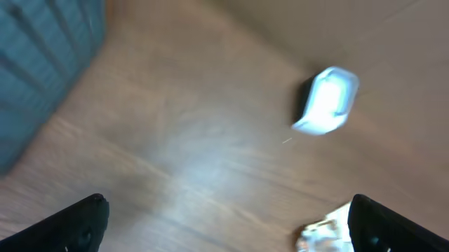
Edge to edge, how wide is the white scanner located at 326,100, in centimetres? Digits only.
12.0
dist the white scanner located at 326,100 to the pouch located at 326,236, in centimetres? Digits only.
29.4
